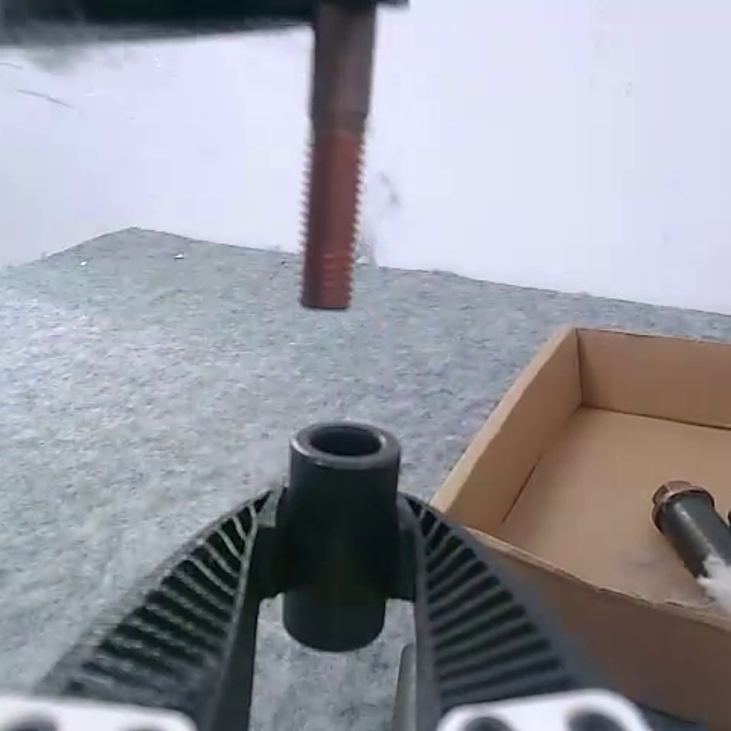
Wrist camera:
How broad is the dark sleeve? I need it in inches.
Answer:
0.8
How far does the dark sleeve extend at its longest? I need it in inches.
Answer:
1.5
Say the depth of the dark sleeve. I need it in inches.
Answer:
4.2
